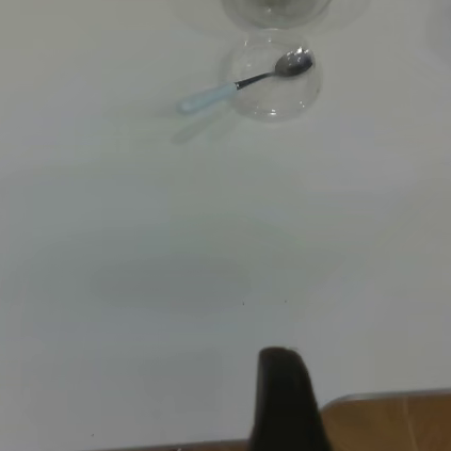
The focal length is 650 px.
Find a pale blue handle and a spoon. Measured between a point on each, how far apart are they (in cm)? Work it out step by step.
Pale blue handle: at (196, 102), depth ≈ 57.0 cm
Spoon: at (299, 60), depth ≈ 58.4 cm
Offset in the image plane ≈ 10.0 cm
Depth offset = 58.4 - 57.0 = 1.4 cm
Straight-line distance = √(offset in the image plane² + depth offset²) = √(10.0² + 1.4²) = 10.1 cm
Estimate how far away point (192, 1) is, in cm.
62.1
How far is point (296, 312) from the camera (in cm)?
48.9
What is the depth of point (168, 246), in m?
0.513
